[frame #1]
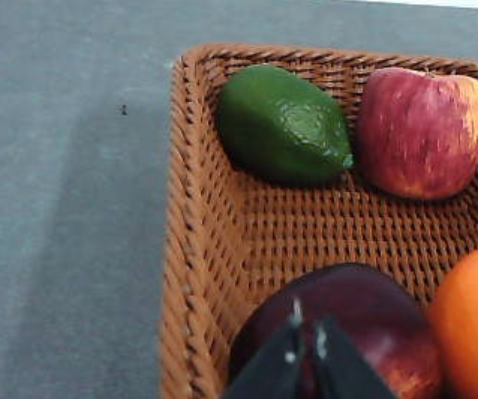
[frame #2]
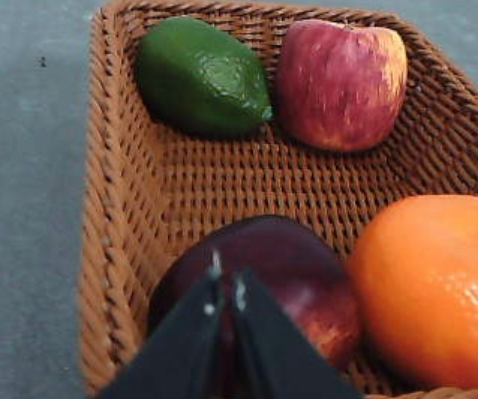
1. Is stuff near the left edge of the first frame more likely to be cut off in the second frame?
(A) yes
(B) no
(A) yes
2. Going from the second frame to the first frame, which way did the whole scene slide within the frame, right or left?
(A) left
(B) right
(B) right
